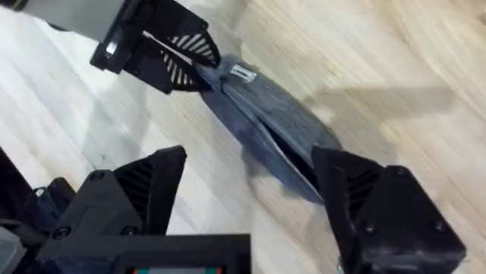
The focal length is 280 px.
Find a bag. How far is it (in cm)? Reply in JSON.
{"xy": [265, 121], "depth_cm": 29.5}
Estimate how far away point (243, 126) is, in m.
0.320
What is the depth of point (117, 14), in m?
0.245
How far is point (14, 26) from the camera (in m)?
0.487
